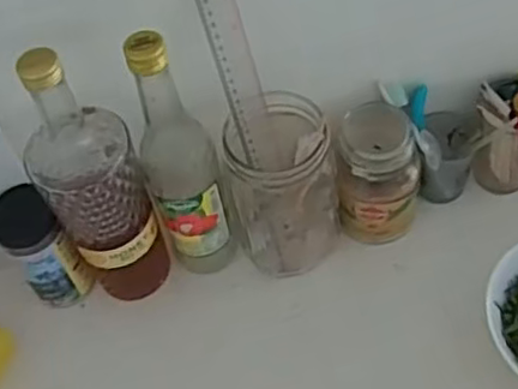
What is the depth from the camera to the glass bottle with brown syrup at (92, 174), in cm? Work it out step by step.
Edge pixels: (42, 47), (127, 301)
Actual span across the line of sight ≈ 21.2 cm
Span in pixels = sqrt((127 - 42)^2 + (301 - 47)^2) = 268 px
Focal length ≈ 750 px
Depth = focal length * actual span / span in pixels = 750 * 21.2 / 268 = 59.3 cm
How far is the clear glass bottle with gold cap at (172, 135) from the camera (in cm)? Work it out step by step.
Edge pixels: (138, 31), (214, 271)
Actual span across the line of sight ≈ 20.2 cm
Span in pixels = sqrt((214 - 138)^2 + (271 - 31)^2) = 252 px
Depth = focal length * actual span / span in pixels = 750 * 20.2 / 252 = 60.1 cm
